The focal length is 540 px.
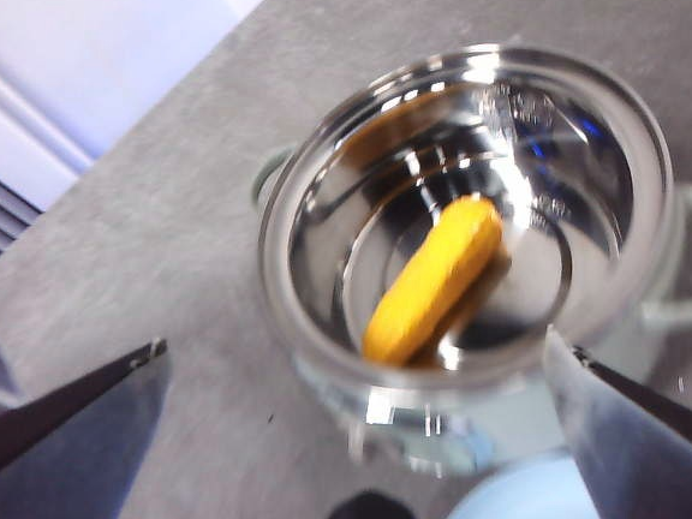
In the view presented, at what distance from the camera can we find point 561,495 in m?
0.316

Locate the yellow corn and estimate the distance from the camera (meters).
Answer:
(436, 280), 0.337 meters

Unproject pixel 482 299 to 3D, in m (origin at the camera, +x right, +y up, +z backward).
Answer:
(0.094, -0.028, -0.371)

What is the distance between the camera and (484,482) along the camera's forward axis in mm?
343

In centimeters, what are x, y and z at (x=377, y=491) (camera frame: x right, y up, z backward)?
(2.2, -15.7, -37.0)

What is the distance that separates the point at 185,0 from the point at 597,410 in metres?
1.471

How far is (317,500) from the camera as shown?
0.384m

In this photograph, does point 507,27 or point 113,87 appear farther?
point 113,87

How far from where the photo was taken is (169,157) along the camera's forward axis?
67.9 centimetres

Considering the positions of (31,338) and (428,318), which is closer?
(428,318)

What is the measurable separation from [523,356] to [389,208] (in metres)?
0.186

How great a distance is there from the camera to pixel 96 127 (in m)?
1.370

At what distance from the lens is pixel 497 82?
34.3 cm

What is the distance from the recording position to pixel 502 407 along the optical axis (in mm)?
254

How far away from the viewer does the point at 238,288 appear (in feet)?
1.702

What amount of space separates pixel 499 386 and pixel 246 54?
63.0 centimetres

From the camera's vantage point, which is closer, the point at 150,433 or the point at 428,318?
the point at 150,433

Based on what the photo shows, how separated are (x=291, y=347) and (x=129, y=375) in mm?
191
